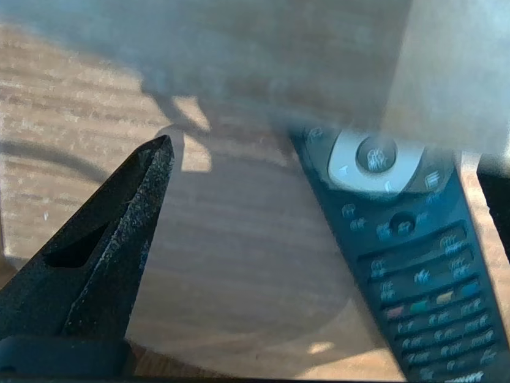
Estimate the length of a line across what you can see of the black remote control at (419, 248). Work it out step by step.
Physical span ≈ 4.7 cm
Edges: (353, 275), (473, 228)
Span in the image = √((473 − 353)² + (275 − 228)²) = 129 px
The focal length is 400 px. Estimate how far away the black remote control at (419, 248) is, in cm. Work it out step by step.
Distance = focal length × physical span / span in the image = 400 × 4.7 / 129 = 14.6 cm
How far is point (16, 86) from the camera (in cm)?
14.7
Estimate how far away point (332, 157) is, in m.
0.133
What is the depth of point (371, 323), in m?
0.180
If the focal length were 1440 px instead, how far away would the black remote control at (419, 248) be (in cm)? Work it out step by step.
Distance = focal length × physical span / span in the image = 1440 × 4.7 / 129 = 52.5 cm
